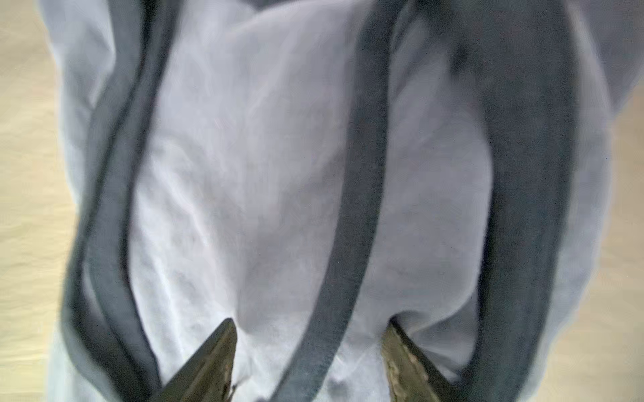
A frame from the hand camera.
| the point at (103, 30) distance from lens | 97 millimeters |
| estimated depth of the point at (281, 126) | 95 millimeters |
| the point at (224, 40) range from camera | 92 millimeters |
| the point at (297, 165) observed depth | 97 millimeters |
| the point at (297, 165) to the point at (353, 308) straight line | 62 millimeters |
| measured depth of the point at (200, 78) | 96 millimeters |
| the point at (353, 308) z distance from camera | 96 millimeters |
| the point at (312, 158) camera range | 96 millimeters |
